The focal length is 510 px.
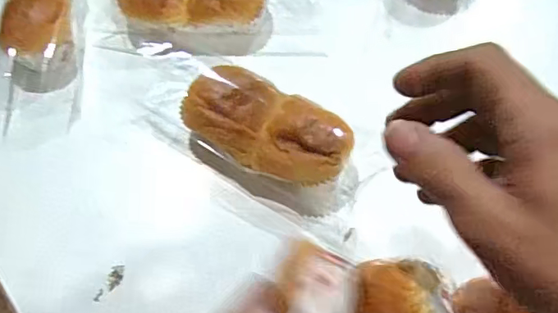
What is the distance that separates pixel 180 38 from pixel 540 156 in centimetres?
36.3

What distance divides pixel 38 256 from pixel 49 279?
0.074ft

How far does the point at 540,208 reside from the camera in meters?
0.201

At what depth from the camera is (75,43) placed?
0.497 metres

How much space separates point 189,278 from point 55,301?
0.342ft

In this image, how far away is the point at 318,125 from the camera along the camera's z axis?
1.334 ft

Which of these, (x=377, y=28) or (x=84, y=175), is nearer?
(x=84, y=175)

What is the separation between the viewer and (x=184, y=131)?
446 mm

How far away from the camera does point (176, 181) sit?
1.406 feet

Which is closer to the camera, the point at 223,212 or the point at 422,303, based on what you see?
the point at 422,303

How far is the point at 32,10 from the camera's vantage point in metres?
0.459

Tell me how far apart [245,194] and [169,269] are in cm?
8.6

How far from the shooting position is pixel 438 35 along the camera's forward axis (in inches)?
19.77

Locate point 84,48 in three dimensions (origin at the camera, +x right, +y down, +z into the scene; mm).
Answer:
(-192, -106, 498)

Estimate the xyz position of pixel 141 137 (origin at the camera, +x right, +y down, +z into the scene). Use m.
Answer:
(-0.122, -0.017, 0.447)

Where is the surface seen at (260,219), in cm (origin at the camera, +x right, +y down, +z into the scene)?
(-1.5, 5.1, 41.1)

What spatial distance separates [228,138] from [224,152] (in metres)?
0.013

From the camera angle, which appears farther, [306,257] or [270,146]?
[270,146]

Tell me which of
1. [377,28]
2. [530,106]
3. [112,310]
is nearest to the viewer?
[530,106]

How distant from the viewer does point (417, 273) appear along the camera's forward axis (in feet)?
1.078

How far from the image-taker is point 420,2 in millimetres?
520

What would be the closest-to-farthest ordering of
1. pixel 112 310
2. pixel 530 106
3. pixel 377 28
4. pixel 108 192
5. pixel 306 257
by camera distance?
pixel 530 106
pixel 306 257
pixel 112 310
pixel 108 192
pixel 377 28

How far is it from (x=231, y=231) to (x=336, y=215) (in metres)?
0.085
